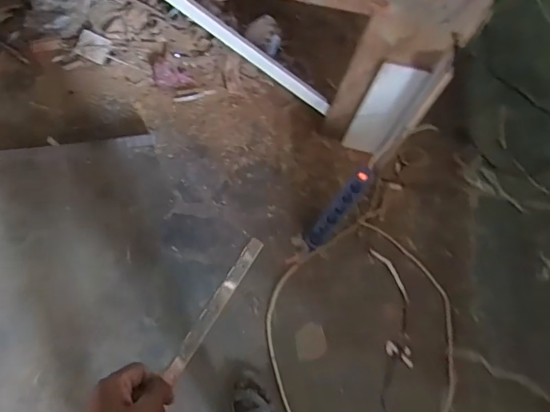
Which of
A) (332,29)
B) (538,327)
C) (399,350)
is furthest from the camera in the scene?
(332,29)

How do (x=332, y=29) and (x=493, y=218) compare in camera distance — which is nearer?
(x=493, y=218)

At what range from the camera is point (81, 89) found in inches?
67.05

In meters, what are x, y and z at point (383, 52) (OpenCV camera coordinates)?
(0.304, -0.450, 1.374)

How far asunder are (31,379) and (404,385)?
1.075 m

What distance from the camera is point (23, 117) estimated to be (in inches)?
63.29

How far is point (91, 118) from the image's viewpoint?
1.657 metres

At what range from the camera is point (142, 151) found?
160.4 cm

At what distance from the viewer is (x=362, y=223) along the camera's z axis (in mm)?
1671

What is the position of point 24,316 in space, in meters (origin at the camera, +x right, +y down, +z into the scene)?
(-0.774, 0.344, 1.339)

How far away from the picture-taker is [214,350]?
1.430 metres

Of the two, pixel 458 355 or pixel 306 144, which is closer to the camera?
pixel 458 355

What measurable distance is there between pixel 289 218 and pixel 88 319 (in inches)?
29.54

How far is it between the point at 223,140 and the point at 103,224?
55.1 centimetres

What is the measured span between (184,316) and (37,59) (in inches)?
47.97

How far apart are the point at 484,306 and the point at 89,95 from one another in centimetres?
156.2

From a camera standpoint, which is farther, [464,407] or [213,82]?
[213,82]

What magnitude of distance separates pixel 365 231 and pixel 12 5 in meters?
1.701

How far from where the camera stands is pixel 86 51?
1.771 m

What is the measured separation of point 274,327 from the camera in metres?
1.439

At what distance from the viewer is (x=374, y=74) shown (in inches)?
57.19

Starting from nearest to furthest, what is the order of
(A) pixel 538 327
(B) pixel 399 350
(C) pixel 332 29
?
(B) pixel 399 350 → (A) pixel 538 327 → (C) pixel 332 29

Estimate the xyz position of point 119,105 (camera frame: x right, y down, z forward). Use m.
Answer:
(-0.609, -0.396, 1.692)
